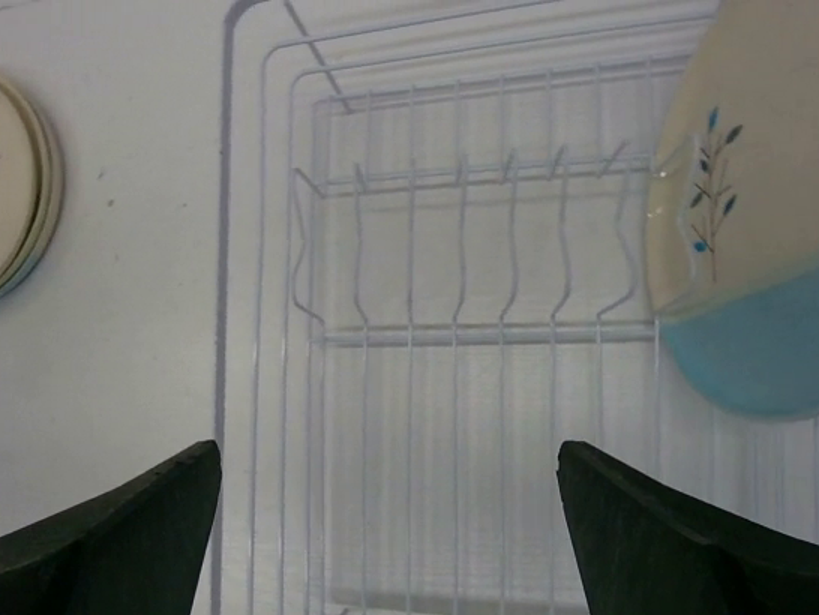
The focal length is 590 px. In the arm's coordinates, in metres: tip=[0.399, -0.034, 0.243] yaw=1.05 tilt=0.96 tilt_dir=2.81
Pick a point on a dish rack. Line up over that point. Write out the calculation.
Dish rack: pixel (267, 377)
Where the gripper would land: (493, 432)
Error right in the picture ≈ -0.165 m
Error up in the picture ≈ 0.042 m
Picture right, in the arm's axes = (cos(yaw), sin(yaw)) = (cos(1.05), sin(1.05)) = (0.498, 0.867)
Picture up, in the arm's axes = (-sin(yaw), cos(yaw)) = (-0.867, 0.498)
Move = error right × picture right + error up × picture up = -0.165 × (0.498, 0.867) + 0.042 × (-0.867, 0.498) = (-0.119, -0.122) m
Target = tip + move = (0.399, -0.034) + (-0.119, -0.122) = (0.280, -0.156) m
Distance to move = √((-0.119)² + (-0.122)²) = 0.170 m
Already lined up (within 0.02 m)? 0.170 ≥ 0.02, so no
